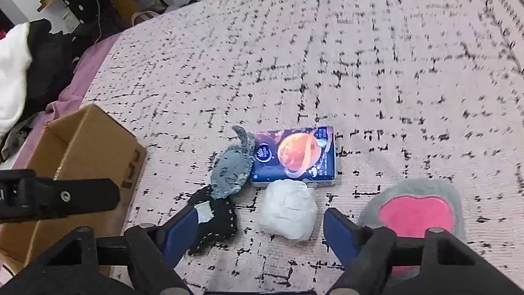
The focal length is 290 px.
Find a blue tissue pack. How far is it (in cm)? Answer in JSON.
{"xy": [293, 153], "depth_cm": 24.2}
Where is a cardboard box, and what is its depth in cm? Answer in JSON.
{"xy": [85, 144], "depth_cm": 25.5}
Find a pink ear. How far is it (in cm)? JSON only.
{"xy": [405, 214], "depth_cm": 13.6}
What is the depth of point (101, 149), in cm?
27.1
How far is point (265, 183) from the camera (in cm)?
24.3
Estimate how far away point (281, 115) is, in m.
0.301
